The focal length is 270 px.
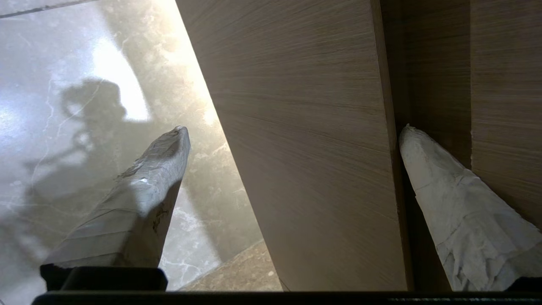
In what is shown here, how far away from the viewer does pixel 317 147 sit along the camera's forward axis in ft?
0.572

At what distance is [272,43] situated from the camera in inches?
6.60

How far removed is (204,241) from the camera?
2.390 ft

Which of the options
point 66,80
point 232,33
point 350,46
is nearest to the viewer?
point 350,46

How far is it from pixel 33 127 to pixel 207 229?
0.433m

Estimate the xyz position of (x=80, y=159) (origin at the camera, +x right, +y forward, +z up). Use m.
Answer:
(-0.395, 0.560, -0.014)

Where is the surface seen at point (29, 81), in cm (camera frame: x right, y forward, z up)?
(-44.9, 50.3, 13.1)

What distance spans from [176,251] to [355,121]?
68.2cm

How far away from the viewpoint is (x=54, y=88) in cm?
52.2

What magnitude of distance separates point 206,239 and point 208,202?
103mm

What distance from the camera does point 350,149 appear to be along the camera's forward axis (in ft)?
0.485

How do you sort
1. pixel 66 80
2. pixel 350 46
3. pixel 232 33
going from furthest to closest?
pixel 66 80, pixel 232 33, pixel 350 46

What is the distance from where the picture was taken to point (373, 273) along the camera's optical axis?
182mm

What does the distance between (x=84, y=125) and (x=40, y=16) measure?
8.14 inches

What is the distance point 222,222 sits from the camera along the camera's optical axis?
29.22 inches

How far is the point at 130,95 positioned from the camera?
587mm

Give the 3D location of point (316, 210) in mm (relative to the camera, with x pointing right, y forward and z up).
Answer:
(35, 217, -46)

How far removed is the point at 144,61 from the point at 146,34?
5.8cm

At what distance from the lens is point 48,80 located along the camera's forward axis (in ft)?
1.693

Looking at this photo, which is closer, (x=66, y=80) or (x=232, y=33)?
(x=232, y=33)

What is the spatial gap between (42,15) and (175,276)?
634mm

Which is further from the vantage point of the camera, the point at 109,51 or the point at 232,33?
the point at 109,51

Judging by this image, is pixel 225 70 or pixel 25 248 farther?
pixel 25 248
